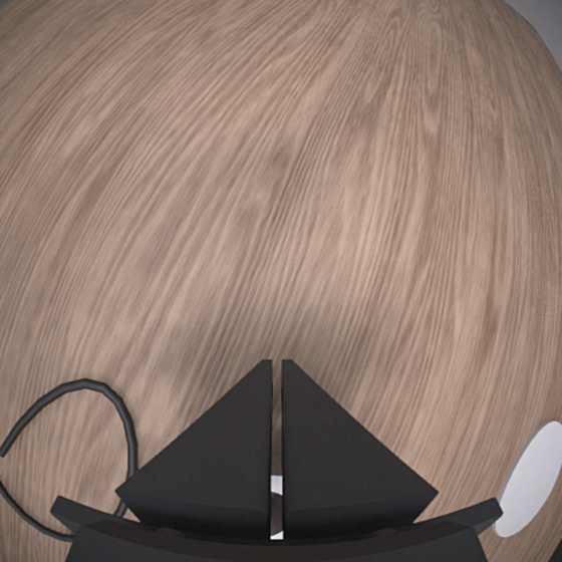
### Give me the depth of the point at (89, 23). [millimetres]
roughly 128 mm

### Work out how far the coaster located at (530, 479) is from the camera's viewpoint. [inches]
roughly 5.0 in

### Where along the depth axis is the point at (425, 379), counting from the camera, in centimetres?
roughly 12.6 cm

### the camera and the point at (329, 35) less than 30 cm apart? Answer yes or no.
yes

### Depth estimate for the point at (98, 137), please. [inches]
roughly 4.6 in

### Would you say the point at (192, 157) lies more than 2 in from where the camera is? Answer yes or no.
yes

